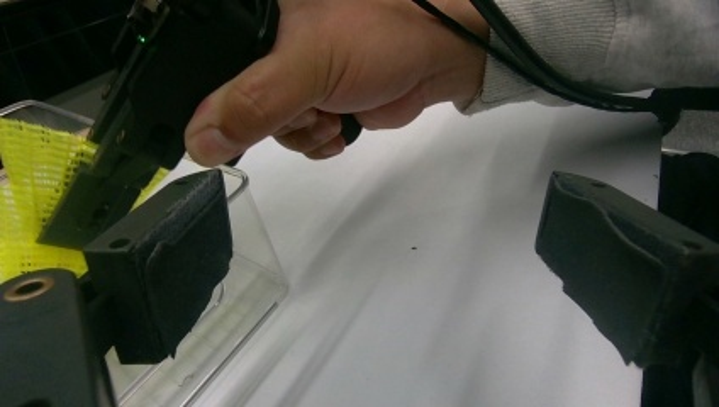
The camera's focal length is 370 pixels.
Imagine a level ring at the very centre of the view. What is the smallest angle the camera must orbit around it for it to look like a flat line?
40 deg

